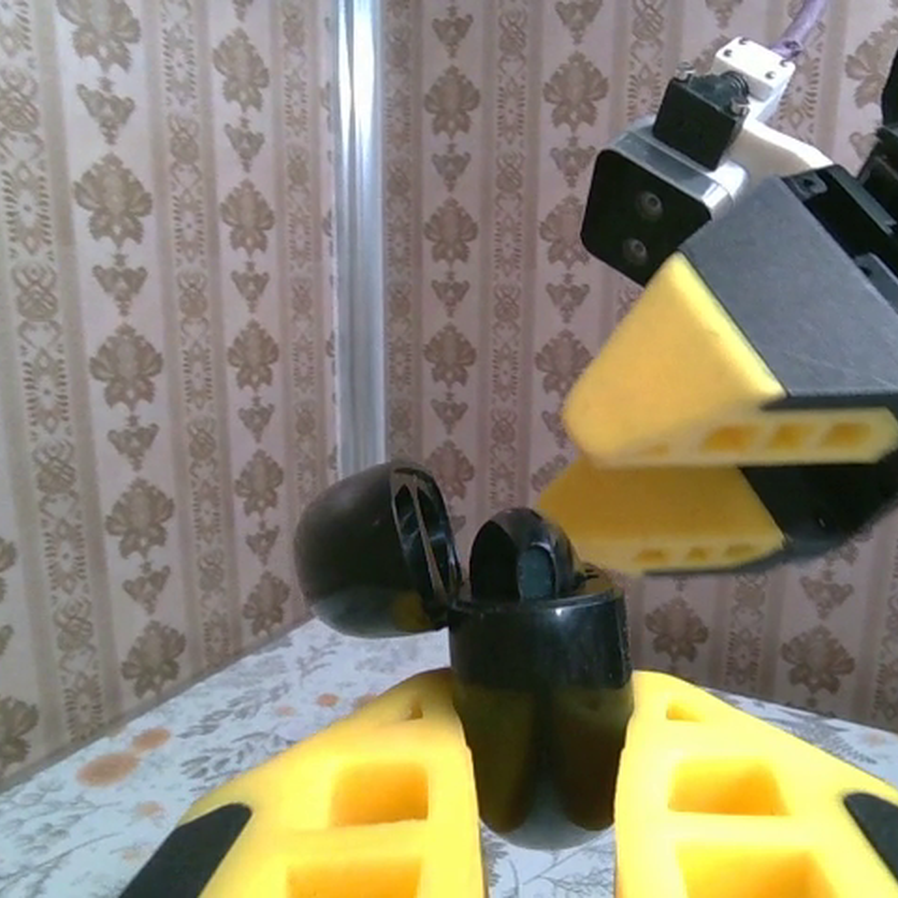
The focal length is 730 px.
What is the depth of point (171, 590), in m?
0.686
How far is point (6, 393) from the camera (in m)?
0.535
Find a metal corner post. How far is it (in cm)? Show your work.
Location: (358, 32)
Edges: (335, 237), (382, 237)
Span in the image = 382 - 335 = 47 px
Actual span: about 5.3 cm
Distance from the camera = focal length * actual span / span in the image = 730 * 5.3 / 47 = 82.3 cm
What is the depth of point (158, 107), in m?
0.615
